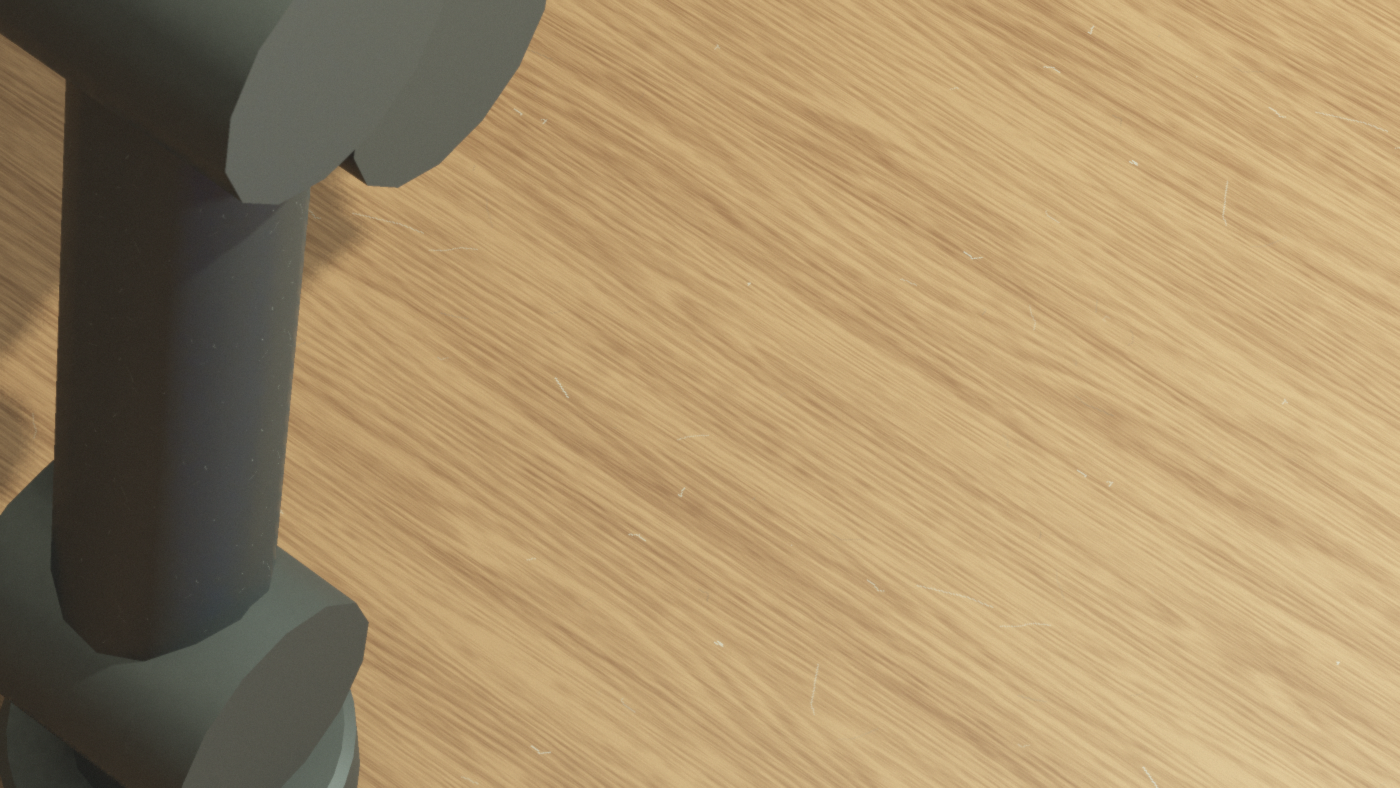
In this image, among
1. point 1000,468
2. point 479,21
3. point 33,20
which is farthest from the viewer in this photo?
point 1000,468

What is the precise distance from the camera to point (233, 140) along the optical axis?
4.099ft

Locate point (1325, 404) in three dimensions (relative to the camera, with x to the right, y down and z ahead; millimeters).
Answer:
(239, 4, 1717)

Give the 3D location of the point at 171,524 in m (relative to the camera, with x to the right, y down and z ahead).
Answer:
(-0.168, 0.042, 1.433)

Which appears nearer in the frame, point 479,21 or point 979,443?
point 479,21

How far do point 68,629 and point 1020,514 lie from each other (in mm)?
384

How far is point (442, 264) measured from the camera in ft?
5.72

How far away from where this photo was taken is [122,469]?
1.42 metres

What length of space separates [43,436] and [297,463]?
0.318 ft

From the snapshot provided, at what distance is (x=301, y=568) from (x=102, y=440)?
0.14 metres

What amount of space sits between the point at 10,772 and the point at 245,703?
13.7 centimetres

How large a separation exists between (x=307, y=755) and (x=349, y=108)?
0.34 metres

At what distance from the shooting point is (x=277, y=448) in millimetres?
1439

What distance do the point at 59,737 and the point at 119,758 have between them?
0.04 metres

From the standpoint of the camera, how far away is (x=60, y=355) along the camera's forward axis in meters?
1.41

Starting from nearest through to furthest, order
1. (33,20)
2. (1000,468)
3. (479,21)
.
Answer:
(33,20)
(479,21)
(1000,468)

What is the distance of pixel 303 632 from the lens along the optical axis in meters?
1.50

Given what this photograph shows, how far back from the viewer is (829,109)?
1785mm

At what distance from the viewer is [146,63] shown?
125.1 centimetres

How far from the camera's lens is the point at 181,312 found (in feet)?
4.44

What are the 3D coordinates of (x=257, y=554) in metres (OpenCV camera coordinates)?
(-0.145, 0.053, 1.473)
